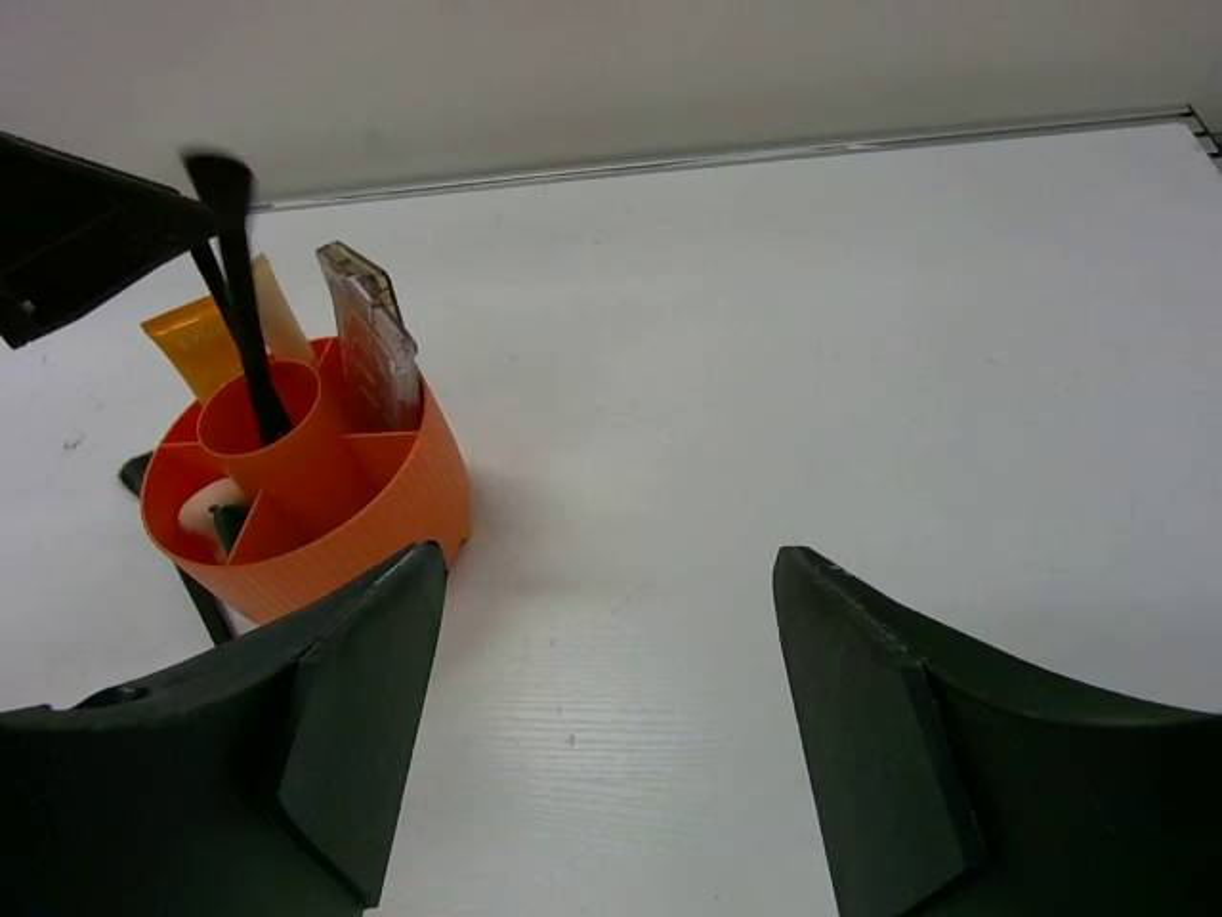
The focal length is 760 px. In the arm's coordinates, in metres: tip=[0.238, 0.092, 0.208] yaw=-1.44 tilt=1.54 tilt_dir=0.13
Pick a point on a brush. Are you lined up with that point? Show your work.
Brush: at (245, 344)
Spot straight below the gripper: (700, 823)
Offset right in the picture ≈ -0.185 m
Offset up in the picture ≈ 0.181 m
Picture right, in the arm's axes = (cos(yaw), sin(yaw)) = (cos(-1.44), sin(-1.44)) = (0.130, -0.991)
Picture up, in the arm's axes = (-sin(yaw), cos(yaw)) = (0.991, 0.130)
Move = offset right × picture right + offset up × picture up = -0.185 × (0.130, -0.991) + 0.181 × (0.991, 0.130) = (0.155, 0.207) m
New position = tip + move = (0.238, 0.092) + (0.155, 0.207) = (0.393, 0.299) m
Length of the move = √(0.155² + 0.207²) = 0.259 m
Lined up (within 0.02 m)? 0.259 ≥ 0.02, so no
